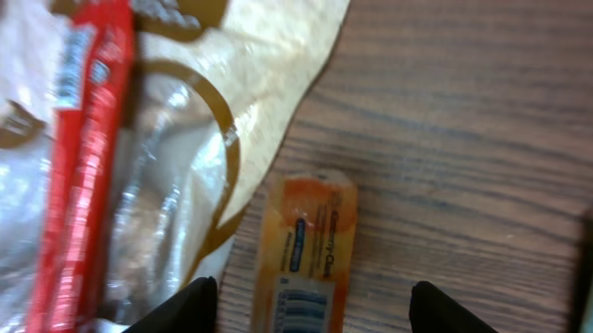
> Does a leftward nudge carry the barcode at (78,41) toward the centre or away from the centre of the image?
away from the centre
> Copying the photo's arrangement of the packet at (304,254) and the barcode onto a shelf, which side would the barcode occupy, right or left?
left
